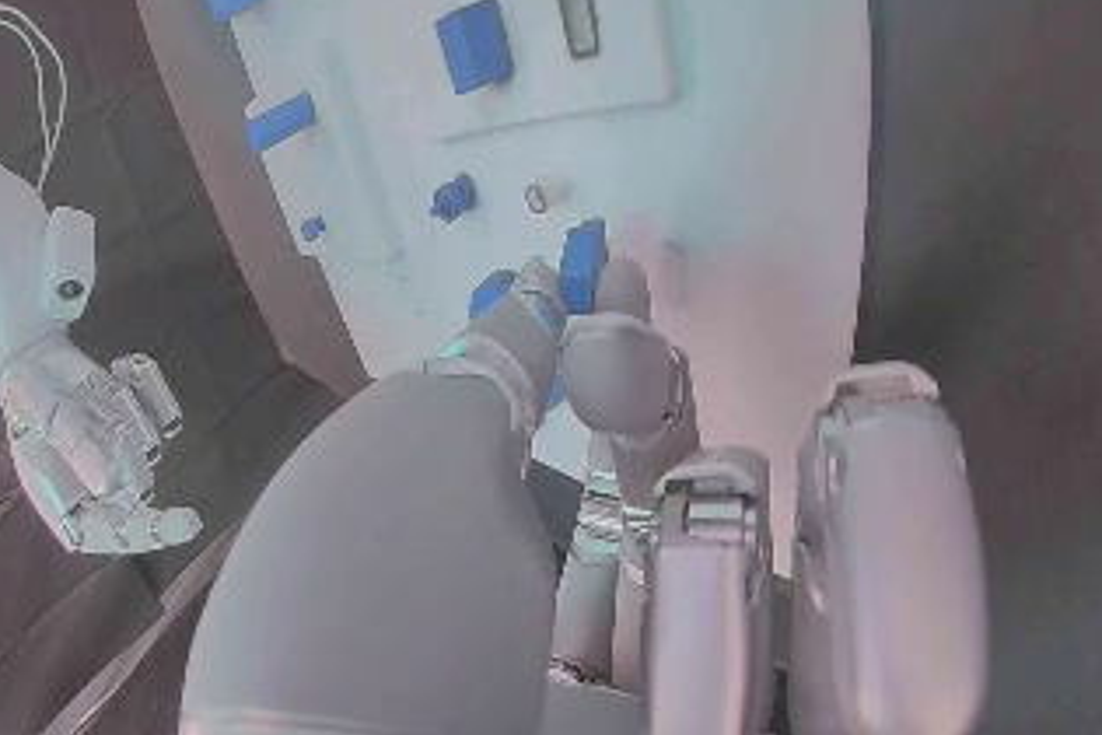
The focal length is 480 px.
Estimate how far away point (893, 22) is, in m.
0.075
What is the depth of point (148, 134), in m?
0.745
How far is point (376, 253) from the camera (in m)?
0.262
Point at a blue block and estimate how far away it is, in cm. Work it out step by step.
Location: (470, 36)
Endpoints: (464, 8), (486, 82)
Apparent size = √((486 − 464)² + (82 − 8)²) = 77 px
True size ≈ 2.0 cm
Depth = focal length × true size ÷ apparent size = 480 × 2.0 ÷ 77 = 12.5 cm
